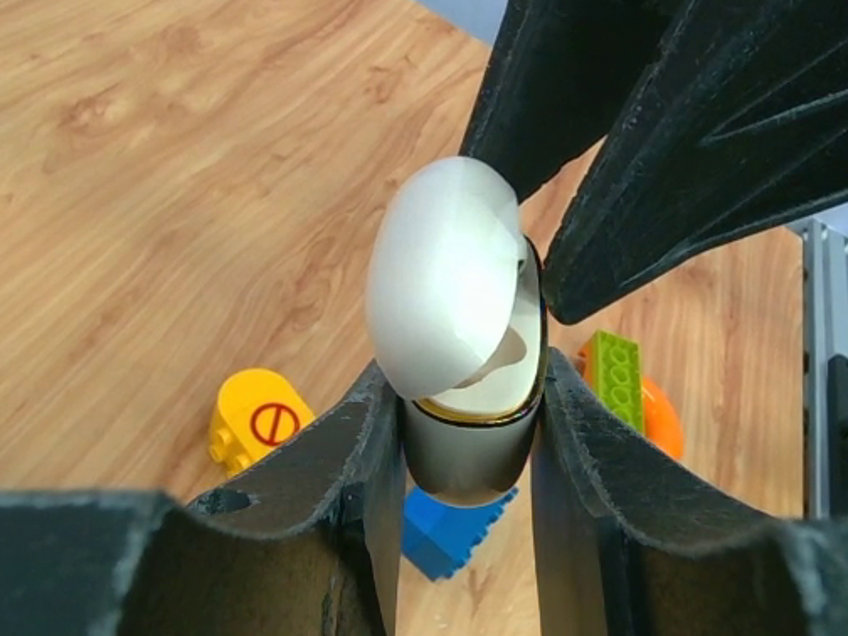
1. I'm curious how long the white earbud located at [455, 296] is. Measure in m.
0.054 m
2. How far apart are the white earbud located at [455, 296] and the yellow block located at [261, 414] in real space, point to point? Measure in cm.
27.9 cm
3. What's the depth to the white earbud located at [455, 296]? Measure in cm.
10.2 cm
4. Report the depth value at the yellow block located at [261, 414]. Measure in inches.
13.9 in
